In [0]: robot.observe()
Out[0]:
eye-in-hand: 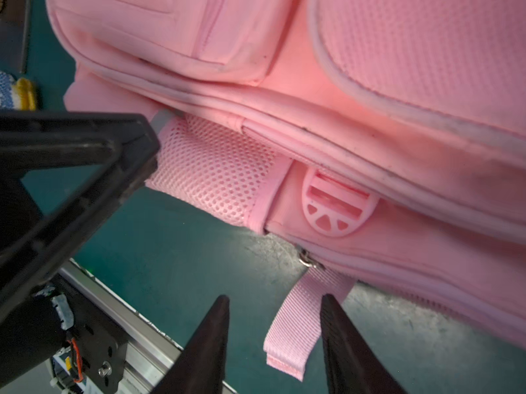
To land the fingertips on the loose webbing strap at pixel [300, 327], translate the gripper 0.012 metres right, 0.028 metres down and 0.016 metres forward.
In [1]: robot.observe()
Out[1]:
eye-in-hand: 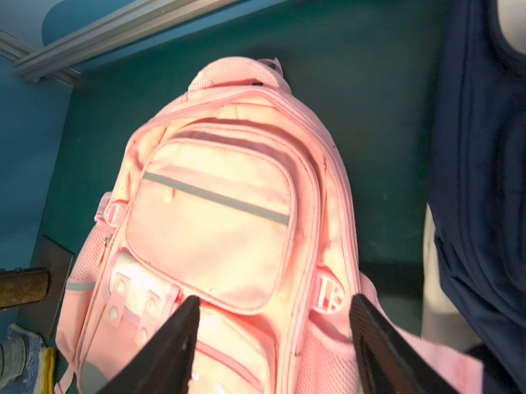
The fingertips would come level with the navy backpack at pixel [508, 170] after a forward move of 0.079 metres.
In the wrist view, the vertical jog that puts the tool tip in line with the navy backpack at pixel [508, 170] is 0.034 metres up.
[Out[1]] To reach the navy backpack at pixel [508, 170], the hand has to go right.
